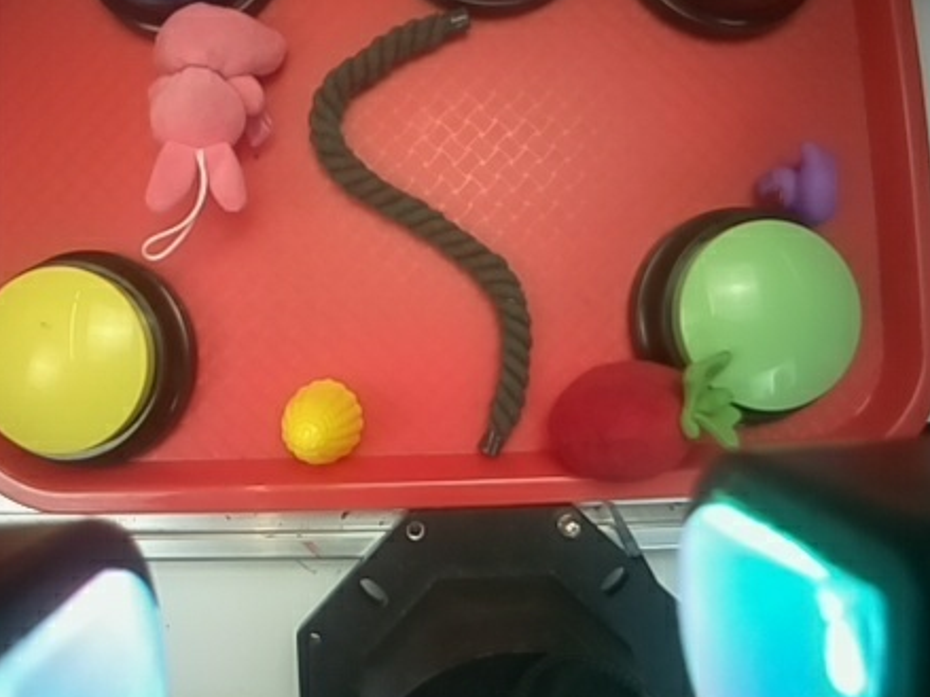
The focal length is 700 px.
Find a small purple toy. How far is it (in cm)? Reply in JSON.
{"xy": [799, 181], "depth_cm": 26.8}
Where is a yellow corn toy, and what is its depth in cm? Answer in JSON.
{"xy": [323, 424], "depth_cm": 25.5}
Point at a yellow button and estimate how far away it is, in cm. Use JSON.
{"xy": [58, 359], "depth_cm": 25.0}
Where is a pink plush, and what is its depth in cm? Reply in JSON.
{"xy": [206, 102], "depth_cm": 25.6}
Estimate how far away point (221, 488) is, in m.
0.27
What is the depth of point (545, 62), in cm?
29.2
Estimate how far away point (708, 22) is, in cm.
28.4
